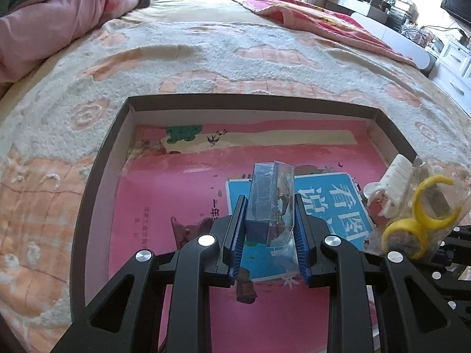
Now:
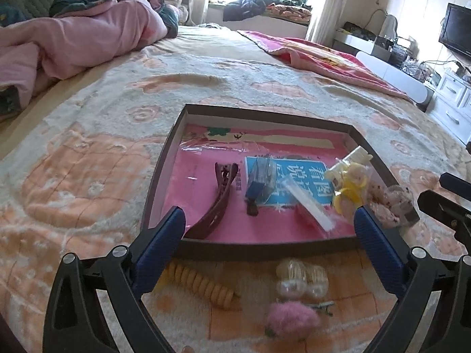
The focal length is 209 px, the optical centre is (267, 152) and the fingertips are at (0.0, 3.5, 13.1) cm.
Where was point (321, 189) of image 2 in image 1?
[351, 225]
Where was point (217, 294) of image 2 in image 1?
out of view
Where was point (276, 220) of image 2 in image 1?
[286, 307]
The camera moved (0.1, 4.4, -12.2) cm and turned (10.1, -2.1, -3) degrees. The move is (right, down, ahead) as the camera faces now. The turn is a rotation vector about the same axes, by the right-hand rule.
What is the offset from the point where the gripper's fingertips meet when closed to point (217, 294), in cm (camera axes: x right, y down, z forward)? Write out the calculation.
In image 1: out of view, so can't triangulate
Estimated depth ~ 12.7 cm
Right of the camera ~ -3.8 cm
Down from the camera ~ 10.8 cm
Offset = (right, down, depth) - fingertips = (-3.8, 10.8, 12.7) - (0.0, 3.5, 13.1) = (-3.8, 7.3, -0.4) cm
Between the fingers? no
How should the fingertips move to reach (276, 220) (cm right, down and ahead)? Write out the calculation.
In image 1: (286, 307)
Lens distortion: too large to triangulate
Estimated depth ~ 21.1 cm
Right of the camera ~ 0.9 cm
Down from the camera ~ 7.3 cm
Offset = (right, down, depth) - fingertips = (0.9, 7.3, 21.1) - (0.0, 3.5, 13.1) = (0.9, 3.8, 8.0) cm
Between the fingers? no
